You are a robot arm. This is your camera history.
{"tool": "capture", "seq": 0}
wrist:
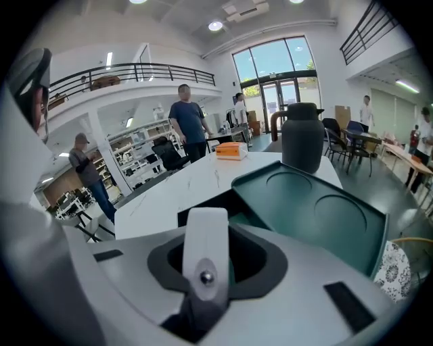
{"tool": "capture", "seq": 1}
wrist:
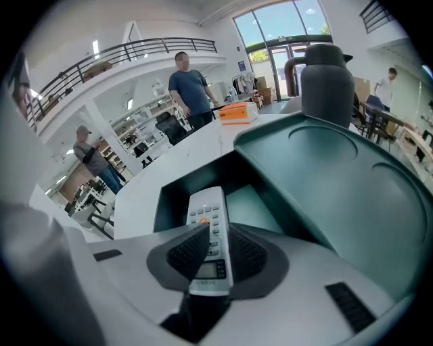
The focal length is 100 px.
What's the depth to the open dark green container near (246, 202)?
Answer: About 136 millimeters from the camera.
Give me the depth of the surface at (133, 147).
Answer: 2066 millimeters, roughly.
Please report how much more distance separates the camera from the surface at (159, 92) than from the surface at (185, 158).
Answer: That's about 1844 millimeters.
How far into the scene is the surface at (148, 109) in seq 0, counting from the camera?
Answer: That's 3044 millimeters.
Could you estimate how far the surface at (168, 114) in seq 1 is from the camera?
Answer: About 1885 millimeters from the camera.
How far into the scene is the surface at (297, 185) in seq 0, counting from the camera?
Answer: I'd estimate 155 millimeters.
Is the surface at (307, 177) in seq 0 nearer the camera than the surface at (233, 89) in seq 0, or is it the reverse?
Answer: The surface at (307, 177) in seq 0 is closest.
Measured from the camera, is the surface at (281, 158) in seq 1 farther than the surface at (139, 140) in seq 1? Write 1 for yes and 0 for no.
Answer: 0
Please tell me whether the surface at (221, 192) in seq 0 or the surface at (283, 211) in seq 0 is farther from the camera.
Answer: My answer is the surface at (221, 192) in seq 0.
